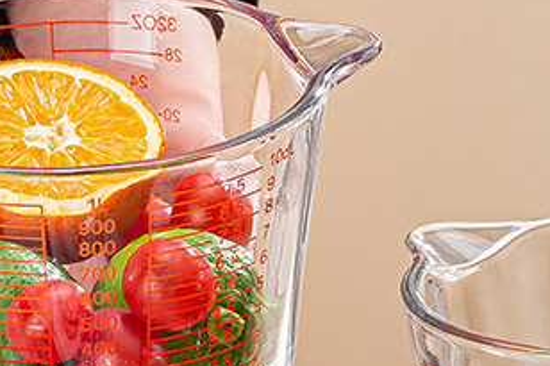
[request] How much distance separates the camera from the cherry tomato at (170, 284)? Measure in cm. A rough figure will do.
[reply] 75
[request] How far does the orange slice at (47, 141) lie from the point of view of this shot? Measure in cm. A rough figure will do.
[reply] 78
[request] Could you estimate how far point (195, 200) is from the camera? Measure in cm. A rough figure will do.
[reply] 75
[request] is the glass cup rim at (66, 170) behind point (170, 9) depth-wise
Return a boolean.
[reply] false
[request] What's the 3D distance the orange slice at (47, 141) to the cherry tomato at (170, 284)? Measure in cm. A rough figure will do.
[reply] 6
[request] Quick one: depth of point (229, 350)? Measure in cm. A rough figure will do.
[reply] 78
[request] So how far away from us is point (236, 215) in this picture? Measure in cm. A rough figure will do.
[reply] 76
